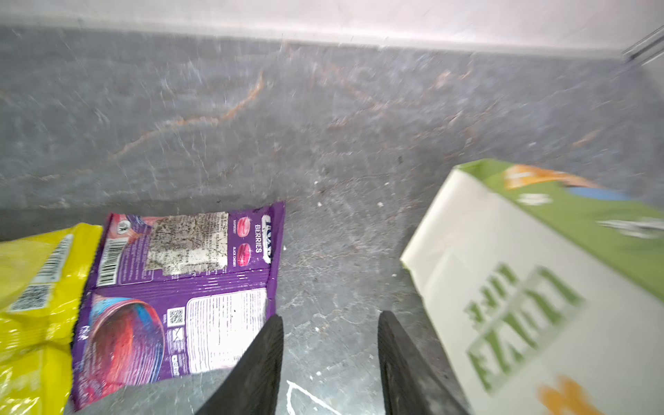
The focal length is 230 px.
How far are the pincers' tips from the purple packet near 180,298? Roughly 6 in.
